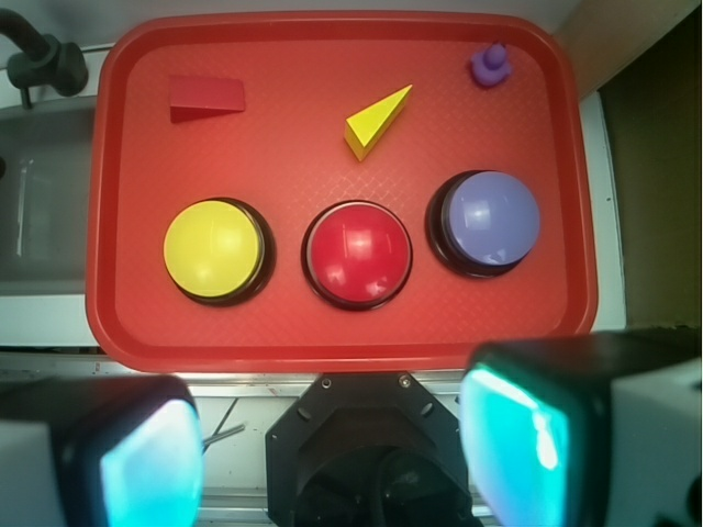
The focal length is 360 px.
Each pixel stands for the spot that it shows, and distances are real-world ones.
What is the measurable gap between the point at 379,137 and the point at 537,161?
5.52 inches

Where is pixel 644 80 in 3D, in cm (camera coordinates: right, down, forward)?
(25.4, -15.4, 26.5)

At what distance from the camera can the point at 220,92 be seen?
0.30m

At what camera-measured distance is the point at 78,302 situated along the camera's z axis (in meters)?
0.29

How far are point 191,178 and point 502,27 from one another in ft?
0.98

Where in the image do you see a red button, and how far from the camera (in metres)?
(358, 254), 0.261 metres

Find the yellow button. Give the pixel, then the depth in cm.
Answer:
(214, 247), 25.9 cm

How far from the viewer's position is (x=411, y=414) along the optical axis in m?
0.26

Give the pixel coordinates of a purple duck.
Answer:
[490, 66]

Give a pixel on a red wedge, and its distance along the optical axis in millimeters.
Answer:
(208,97), 297 millimeters

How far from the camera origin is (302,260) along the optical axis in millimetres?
280

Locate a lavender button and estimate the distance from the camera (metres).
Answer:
(490,221), 0.259 metres

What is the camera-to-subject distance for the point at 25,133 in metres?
0.31

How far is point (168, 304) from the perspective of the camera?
0.29 m

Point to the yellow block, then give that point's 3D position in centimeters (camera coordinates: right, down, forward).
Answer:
[376, 122], at (3.2, -11.0, 27.1)

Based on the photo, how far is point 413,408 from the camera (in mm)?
260

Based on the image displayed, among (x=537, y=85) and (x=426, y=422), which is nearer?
(x=426, y=422)

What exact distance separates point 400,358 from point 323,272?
89 mm

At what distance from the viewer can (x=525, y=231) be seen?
260 mm

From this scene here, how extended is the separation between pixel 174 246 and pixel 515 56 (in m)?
0.33

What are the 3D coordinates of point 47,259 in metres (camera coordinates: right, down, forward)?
(-0.247, -0.008, 0.297)

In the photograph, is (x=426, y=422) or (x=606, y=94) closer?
(x=426, y=422)

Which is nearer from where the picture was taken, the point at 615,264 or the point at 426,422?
the point at 426,422
